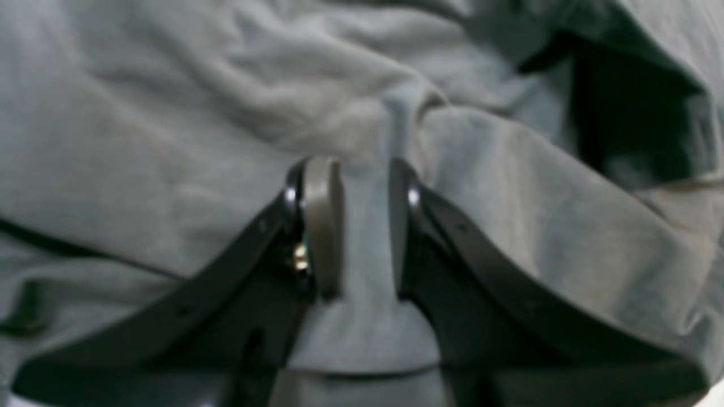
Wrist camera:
Query: What is the depth value of the spot at (536, 262) (mm)? Answer in JSON.
Result: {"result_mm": 117}
Query: Give me the direct distance from the spot at (536, 262) to the spot at (413, 119). (in mm) Answer in JSON.
Result: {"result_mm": 71}
Query: dist the spot at (440, 88) to the spot at (73, 68) (mm)? Answer in JSON.
Result: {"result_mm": 120}
Query: Let me know the depth of the spot at (73, 68). (in mm) Answer in JSON.
Result: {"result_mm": 92}
Query: how far is it the spot at (319, 323) to the spot at (140, 83)
(in mm) Answer in JSON.
Result: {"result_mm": 96}
Query: The spot at (413, 119) — depth (mm)? Answer in JSON.
Result: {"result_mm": 111}
Query: Depth of the spot at (440, 88) from the viewer (mm)? Answer in JSON.
Result: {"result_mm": 118}
